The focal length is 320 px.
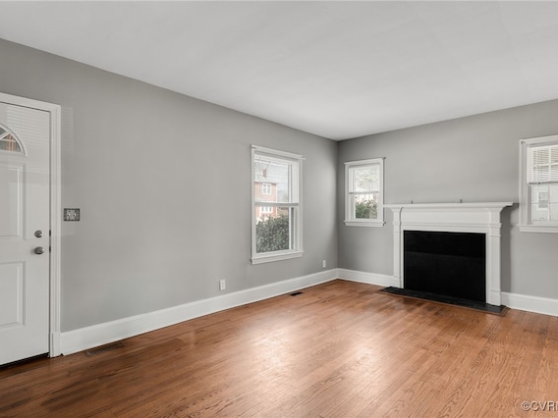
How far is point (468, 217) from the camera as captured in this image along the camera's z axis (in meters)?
4.67

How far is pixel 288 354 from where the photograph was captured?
288 centimetres

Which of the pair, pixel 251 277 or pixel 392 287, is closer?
pixel 251 277

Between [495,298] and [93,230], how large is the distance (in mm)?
4986

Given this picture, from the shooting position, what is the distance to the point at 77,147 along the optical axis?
2930mm

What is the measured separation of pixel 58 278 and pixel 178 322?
1.36 meters

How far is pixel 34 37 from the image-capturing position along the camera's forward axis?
8.32ft

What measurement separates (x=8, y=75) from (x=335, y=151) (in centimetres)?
496

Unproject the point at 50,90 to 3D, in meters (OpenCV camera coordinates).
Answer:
(-2.04, -1.06, 2.79)

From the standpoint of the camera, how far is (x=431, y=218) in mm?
5010

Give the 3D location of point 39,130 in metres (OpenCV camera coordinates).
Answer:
(-2.08, -0.68, 2.72)

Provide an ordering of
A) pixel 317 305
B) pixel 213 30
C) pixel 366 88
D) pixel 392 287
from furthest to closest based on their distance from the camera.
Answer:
pixel 392 287, pixel 317 305, pixel 366 88, pixel 213 30

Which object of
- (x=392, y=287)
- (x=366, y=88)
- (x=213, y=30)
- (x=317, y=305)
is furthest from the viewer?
(x=392, y=287)

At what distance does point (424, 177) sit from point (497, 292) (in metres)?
1.91

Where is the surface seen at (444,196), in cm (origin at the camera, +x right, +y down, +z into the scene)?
(252, -19, 498)

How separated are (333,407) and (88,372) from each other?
6.27ft

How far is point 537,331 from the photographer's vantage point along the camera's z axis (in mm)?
3514

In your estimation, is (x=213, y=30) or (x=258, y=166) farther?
(x=258, y=166)

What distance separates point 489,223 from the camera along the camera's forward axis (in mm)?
4473

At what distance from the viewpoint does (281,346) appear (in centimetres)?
304

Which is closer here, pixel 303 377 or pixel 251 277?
pixel 303 377

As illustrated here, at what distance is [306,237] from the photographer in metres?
5.53

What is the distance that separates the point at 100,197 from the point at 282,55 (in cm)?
219
